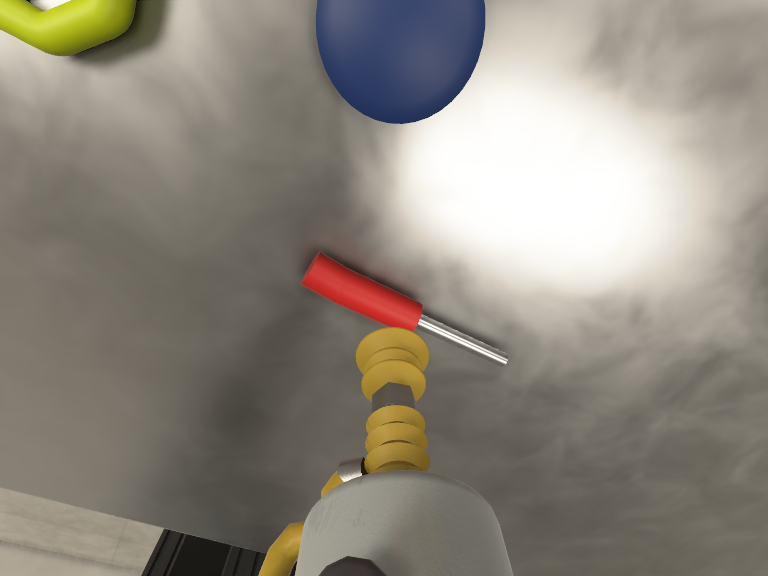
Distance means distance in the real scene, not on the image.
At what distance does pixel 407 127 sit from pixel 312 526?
0.561 feet

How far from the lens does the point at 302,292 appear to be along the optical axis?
0.742 feet

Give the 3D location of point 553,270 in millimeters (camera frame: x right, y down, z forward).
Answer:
(104, -11, 220)

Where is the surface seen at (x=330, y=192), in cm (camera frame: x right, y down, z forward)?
(-2.9, -5.2, 19.6)

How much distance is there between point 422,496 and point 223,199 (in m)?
0.186

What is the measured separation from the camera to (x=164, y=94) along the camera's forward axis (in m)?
0.172

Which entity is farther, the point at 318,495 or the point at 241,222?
the point at 318,495

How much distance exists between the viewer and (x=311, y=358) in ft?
0.828

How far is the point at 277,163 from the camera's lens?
188 millimetres

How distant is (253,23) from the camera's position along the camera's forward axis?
159 millimetres

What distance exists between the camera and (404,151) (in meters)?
0.186

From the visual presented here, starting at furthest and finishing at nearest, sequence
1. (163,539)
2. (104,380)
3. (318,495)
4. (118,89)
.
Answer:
(163,539) > (318,495) > (104,380) > (118,89)

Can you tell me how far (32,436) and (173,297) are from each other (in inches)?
7.77

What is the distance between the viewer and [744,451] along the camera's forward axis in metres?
0.307

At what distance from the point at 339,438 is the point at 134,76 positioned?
267 millimetres

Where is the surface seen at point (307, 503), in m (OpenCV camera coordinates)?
(-0.072, 0.203, 0.338)

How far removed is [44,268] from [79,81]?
4.53 inches

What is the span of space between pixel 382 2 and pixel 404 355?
5.15 inches

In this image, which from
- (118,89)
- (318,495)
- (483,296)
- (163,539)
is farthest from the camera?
(163,539)

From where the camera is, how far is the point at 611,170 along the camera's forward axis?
0.192 metres

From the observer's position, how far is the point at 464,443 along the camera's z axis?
0.978 feet

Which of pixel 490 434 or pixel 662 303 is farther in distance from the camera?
pixel 490 434

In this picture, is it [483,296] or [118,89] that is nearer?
[118,89]
